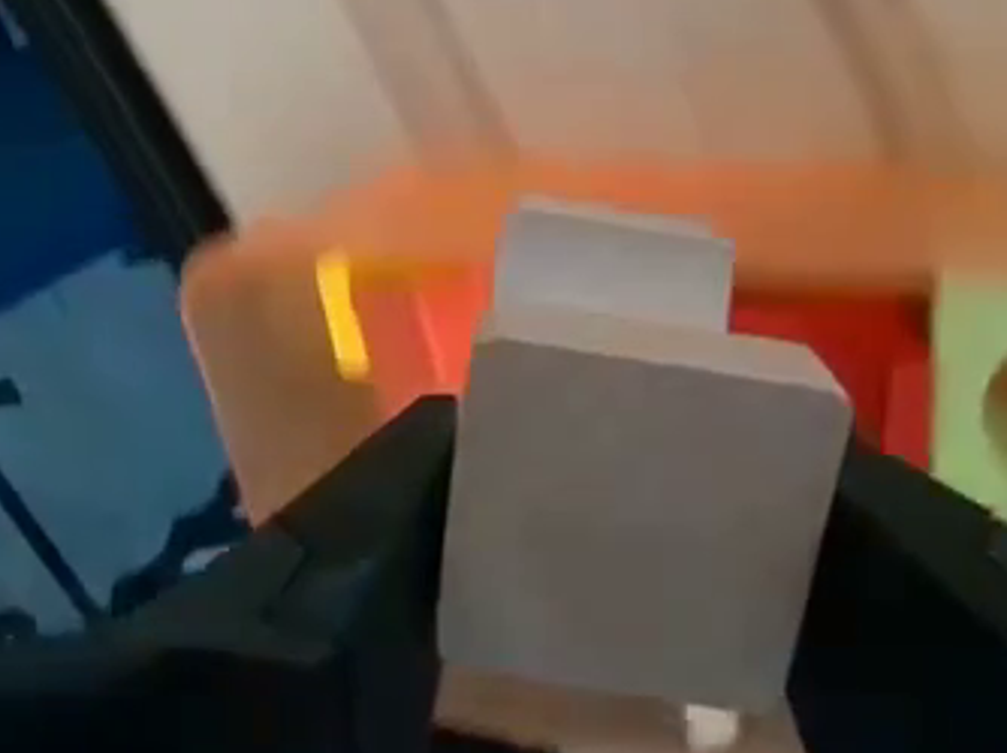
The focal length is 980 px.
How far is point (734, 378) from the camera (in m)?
0.08
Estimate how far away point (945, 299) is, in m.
0.18
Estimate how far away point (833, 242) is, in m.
0.18
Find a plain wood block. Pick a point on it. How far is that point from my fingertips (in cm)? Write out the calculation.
Where the fingertips would meet: pixel (608, 434), depth ≈ 10.9 cm
Plain wood block: pixel (649, 435), depth ≈ 8.0 cm
Ahead = object depth − fingertip depth = 8.0 − 10.9 = -2.9 cm
Right of the fingertips ≈ 0.1 cm
Down from the fingertips ≈ -0.5 cm
Total distance = √(ahead² + right² + down²) = √((-2.9)² + 0.1² + (-0.5)²) = 2.9 cm
